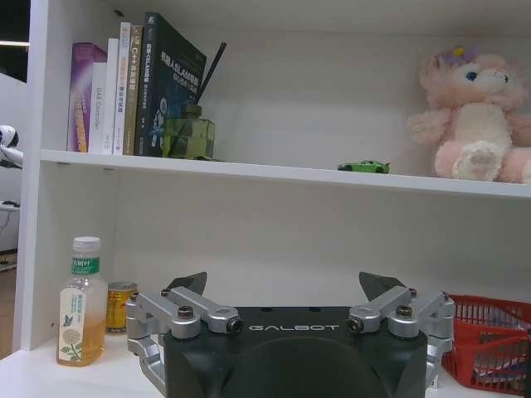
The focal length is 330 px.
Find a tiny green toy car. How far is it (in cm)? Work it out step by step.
Location: (367, 166)
Opposite edges: (339, 164), (389, 167)
Size in pixels = sqrt((389 - 339)^2 + (167 - 164)^2) = 50 px
Physical size: about 7.9 cm
Depth = focal length * physical size / size in pixels = 330 * 7.9 / 50 = 52.1 cm
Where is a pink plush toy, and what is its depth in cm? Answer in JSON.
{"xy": [476, 91], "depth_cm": 57.8}
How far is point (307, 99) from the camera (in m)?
0.725
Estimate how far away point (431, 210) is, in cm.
70.5
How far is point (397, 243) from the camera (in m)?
0.714
